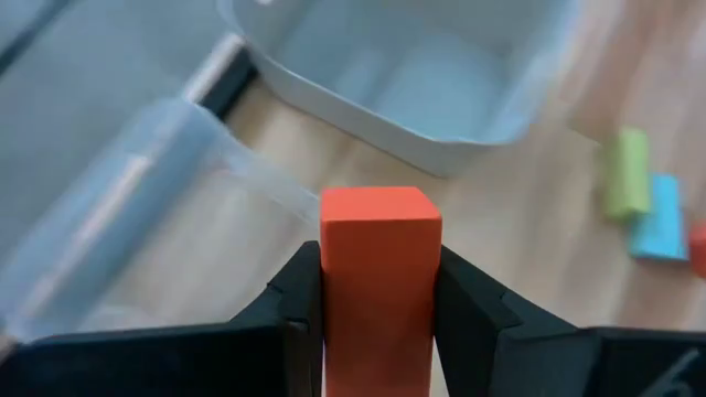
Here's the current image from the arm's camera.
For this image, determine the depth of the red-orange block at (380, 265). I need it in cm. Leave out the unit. 8.6
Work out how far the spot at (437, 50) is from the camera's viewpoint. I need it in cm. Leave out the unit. 30.1
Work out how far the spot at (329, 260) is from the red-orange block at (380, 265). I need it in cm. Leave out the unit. 1.2
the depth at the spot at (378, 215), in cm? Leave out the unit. 8.5
